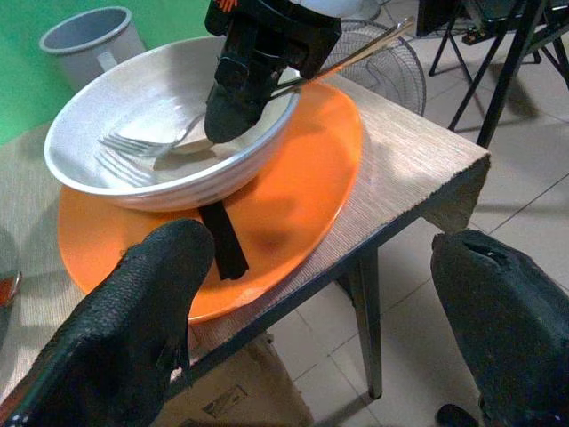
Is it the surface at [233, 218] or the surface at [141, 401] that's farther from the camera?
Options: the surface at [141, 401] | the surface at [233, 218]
the surface at [233, 218]
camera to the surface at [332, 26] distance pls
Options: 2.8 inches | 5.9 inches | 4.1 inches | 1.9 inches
5.9 inches
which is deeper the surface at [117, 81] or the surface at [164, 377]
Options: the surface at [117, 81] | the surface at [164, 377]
the surface at [117, 81]
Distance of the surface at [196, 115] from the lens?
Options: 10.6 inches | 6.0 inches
10.6 inches
